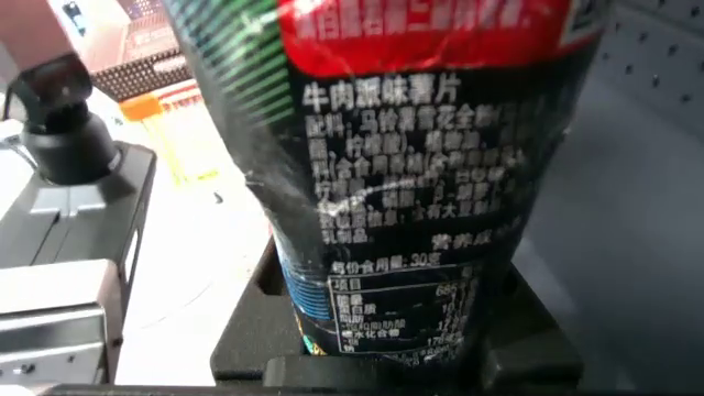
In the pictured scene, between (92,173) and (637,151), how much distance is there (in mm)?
551

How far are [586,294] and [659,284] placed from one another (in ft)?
0.136

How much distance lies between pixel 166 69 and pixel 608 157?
0.703 metres

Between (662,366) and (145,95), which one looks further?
(145,95)

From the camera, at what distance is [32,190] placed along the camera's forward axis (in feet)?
1.349

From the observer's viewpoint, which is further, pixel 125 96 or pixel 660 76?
pixel 125 96

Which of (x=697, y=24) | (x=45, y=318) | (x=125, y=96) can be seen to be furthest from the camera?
(x=125, y=96)

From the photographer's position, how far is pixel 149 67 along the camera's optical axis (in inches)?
25.93

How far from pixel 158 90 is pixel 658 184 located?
75.5 centimetres

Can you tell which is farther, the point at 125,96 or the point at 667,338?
the point at 125,96

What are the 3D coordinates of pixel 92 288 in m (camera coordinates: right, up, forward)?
(-0.246, -0.086, 0.341)

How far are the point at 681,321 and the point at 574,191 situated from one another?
0.332 ft

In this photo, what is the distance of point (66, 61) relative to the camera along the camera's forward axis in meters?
0.366

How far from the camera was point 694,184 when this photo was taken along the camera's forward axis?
0.249m

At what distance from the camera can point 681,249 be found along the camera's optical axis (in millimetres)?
218

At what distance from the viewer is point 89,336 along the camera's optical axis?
331mm

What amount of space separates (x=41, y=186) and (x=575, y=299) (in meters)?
0.537

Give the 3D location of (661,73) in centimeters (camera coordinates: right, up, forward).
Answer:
(24.0, 9.7, 27.4)

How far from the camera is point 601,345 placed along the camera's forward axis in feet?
0.606

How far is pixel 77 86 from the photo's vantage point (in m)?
0.379

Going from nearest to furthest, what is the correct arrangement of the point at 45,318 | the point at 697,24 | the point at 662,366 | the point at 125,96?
the point at 662,366 < the point at 697,24 < the point at 45,318 < the point at 125,96

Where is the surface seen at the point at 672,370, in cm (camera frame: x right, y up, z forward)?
(15.7, -8.3, 17.3)

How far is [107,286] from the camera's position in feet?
1.152
